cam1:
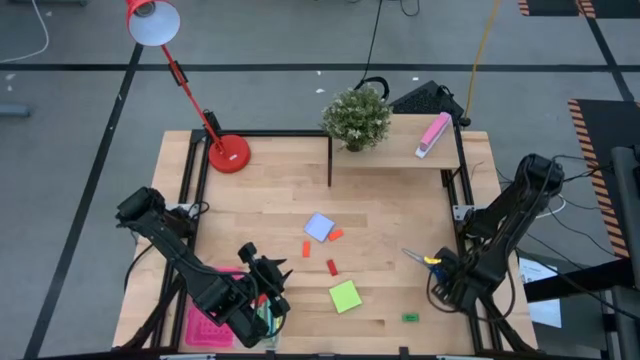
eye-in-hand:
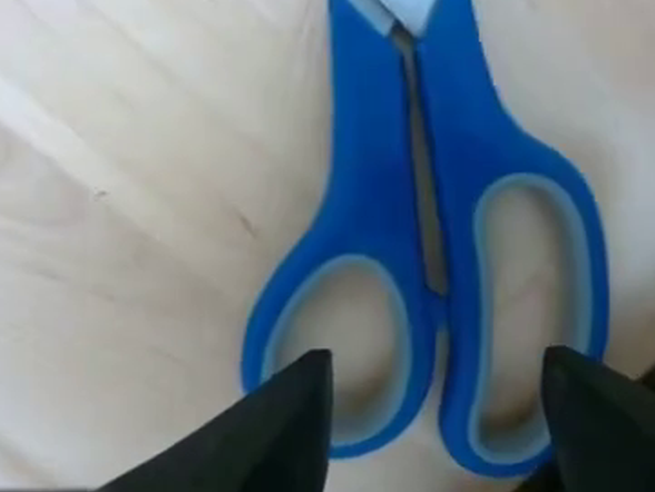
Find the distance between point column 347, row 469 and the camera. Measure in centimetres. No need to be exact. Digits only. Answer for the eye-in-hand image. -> 14
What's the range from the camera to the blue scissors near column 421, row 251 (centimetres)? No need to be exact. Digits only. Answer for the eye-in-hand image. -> 12
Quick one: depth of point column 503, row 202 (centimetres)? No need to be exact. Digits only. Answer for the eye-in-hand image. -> 12
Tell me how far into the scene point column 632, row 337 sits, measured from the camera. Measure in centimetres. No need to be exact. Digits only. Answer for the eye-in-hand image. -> 13
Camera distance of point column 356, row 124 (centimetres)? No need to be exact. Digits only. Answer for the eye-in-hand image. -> 11
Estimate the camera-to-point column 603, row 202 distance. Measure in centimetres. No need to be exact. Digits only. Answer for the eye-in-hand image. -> 12
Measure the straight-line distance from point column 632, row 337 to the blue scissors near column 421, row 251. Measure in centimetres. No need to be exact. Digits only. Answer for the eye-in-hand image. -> 5
